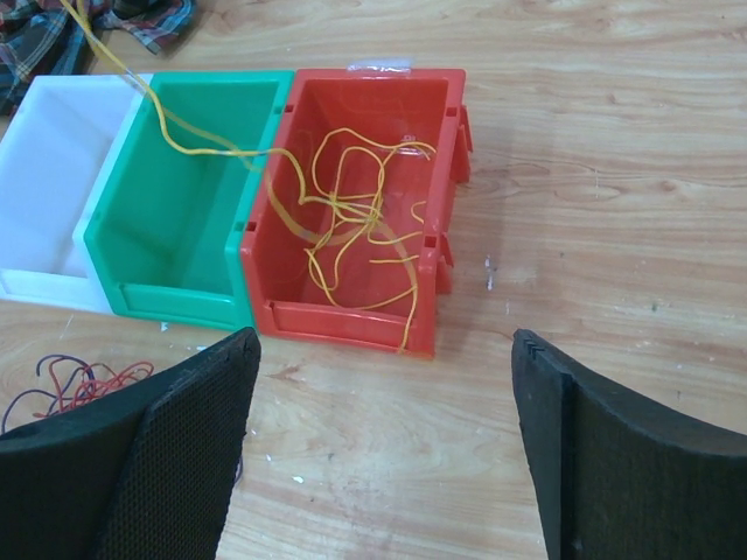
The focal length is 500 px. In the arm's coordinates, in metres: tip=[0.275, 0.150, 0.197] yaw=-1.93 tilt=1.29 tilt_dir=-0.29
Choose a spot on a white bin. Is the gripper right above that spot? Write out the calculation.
White bin: pixel (20, 221)
Spot straight below the gripper: (462, 424)
Offset right in the picture ≈ -0.352 m
Offset up in the picture ≈ 0.163 m
Picture right, in the arm's axes = (cos(yaw), sin(yaw)) = (cos(-1.93), sin(-1.93)) = (-0.352, -0.936)
Picture up, in the arm's axes = (-sin(yaw), cos(yaw)) = (0.936, -0.352)
Move = offset right · picture right + offset up · picture up = -0.352 · (-0.352, -0.936) + 0.163 · (0.936, -0.352) = (0.276, 0.272) m
New position = tip + move = (0.275, 0.150) + (0.276, 0.272) = (0.551, 0.422) m
Distance to move = √(0.276² + 0.272²) = 0.388 m
Lined up (within 0.02 m)? 0.388 ≥ 0.02, so no
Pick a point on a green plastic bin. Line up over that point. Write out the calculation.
Green plastic bin: pixel (175, 203)
Spot straight below the gripper: (462, 424)
Offset right in the picture ≈ -0.223 m
Offset up in the picture ≈ 0.175 m
Picture right, in the arm's axes = (cos(yaw), sin(yaw)) = (cos(-1.93), sin(-1.93)) = (-0.352, -0.936)
Picture up, in the arm's axes = (-sin(yaw), cos(yaw)) = (0.936, -0.352)
Move = offset right · picture right + offset up · picture up = -0.223 · (-0.352, -0.936) + 0.175 · (0.936, -0.352) = (0.242, 0.147) m
New position = tip + move = (0.275, 0.150) + (0.242, 0.147) = (0.517, 0.297) m
Distance to move = √(0.242² + 0.147²) = 0.283 m
Lined up before moving (within 0.02 m)? 0.283 ≥ 0.02, so no
